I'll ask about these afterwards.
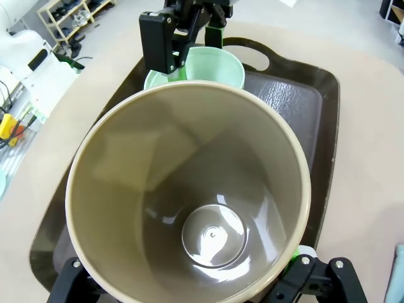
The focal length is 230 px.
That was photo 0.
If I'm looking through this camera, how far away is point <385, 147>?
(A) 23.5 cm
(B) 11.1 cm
(A)
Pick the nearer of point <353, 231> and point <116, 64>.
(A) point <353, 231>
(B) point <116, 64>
(A)
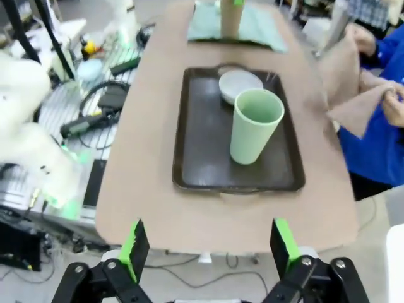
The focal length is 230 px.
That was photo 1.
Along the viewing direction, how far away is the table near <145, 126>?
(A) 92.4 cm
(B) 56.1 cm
(B)
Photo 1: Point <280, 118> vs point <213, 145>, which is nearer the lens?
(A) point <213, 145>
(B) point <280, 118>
(B)
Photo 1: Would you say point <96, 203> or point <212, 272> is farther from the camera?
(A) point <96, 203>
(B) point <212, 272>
(B)
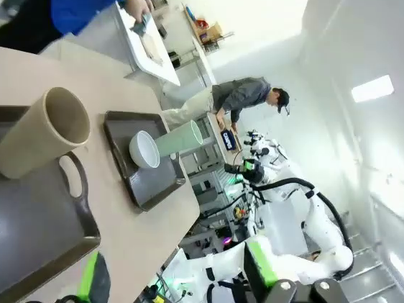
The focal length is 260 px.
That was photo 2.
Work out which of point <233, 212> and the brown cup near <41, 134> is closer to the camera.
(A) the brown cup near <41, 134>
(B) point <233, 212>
(A)
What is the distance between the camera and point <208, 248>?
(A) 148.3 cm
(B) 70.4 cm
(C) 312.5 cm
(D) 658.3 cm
(C)
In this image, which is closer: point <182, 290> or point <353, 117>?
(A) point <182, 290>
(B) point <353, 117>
(A)
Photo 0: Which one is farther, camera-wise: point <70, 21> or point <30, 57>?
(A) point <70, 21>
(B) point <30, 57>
(A)
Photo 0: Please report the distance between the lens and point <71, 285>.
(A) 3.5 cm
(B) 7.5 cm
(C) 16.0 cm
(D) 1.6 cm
(B)
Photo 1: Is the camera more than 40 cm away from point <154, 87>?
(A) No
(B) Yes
(B)
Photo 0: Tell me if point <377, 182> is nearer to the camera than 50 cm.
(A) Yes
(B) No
(A)
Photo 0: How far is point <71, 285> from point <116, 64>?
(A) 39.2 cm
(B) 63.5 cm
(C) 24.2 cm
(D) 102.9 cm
(A)
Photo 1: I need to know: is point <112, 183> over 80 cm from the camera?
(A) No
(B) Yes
(A)
